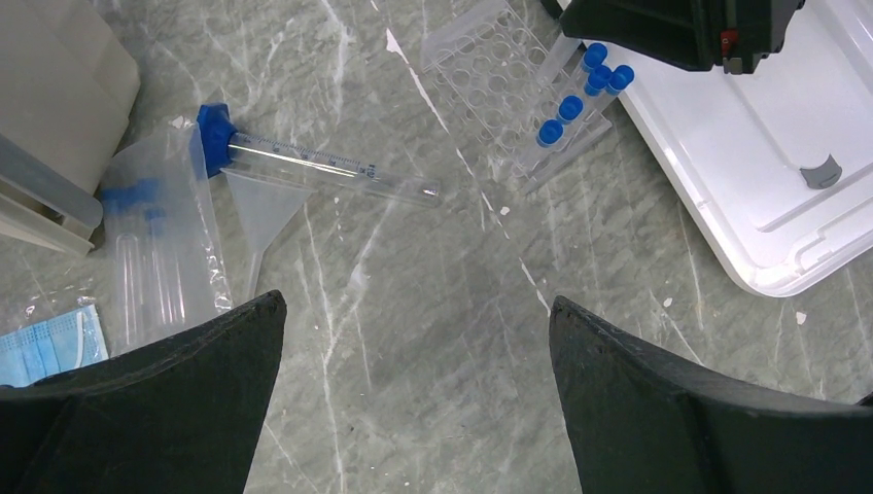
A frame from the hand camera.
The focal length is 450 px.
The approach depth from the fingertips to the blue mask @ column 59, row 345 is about 5.8 centimeters.
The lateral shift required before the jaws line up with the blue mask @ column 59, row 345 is 25.7 centimeters left.
